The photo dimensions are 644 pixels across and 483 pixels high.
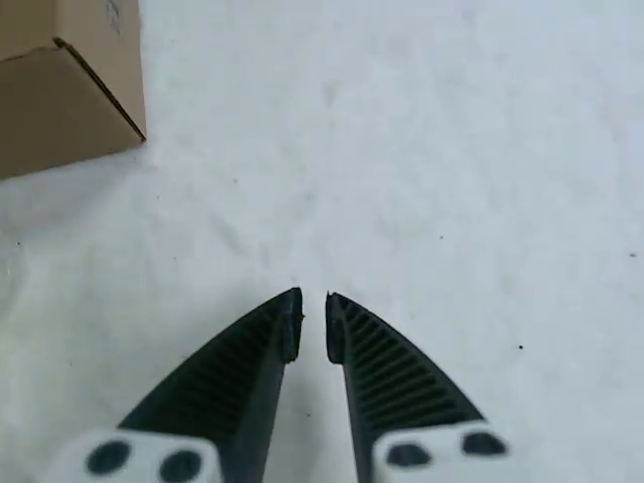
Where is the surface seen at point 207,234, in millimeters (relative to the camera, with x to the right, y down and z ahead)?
(-41, 0, 173)

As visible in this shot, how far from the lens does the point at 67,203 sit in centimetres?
18.3

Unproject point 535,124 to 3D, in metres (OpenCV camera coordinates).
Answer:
(0.085, -0.043, 0.178)

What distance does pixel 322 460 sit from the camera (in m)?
0.145

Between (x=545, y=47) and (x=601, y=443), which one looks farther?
(x=545, y=47)

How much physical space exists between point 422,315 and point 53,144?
5.78 inches

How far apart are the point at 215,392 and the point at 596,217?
14.4 cm

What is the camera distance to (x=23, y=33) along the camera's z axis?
0.123 meters

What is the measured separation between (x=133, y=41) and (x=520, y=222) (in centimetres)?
17.1

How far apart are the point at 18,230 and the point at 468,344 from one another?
0.174 meters

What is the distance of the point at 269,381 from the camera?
105 mm

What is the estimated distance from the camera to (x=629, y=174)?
0.168 meters

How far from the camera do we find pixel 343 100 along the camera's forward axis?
0.185m

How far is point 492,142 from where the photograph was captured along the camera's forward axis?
6.91 inches

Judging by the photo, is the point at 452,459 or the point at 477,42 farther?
the point at 477,42

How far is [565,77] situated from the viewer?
0.184m

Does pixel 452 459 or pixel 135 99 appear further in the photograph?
pixel 135 99

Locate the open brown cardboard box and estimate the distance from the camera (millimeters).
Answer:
(61, 81), 136 millimeters
